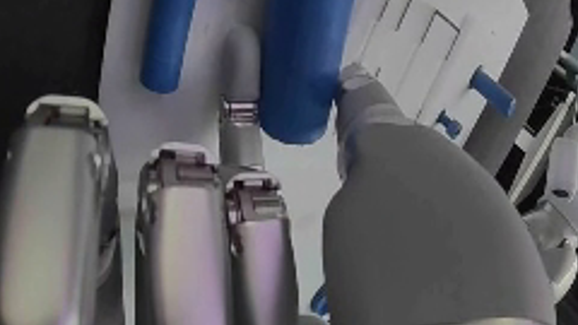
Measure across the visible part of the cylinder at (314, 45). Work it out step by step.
Real span ~ 2.9 cm
Edges: (262, 40), (344, 48)
Span in pixels = sqrt((344 - 262)**2 + (48 - 40)**2) = 82 px
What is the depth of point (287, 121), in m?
0.120
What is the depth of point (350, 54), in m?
0.157
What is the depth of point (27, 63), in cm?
8.5
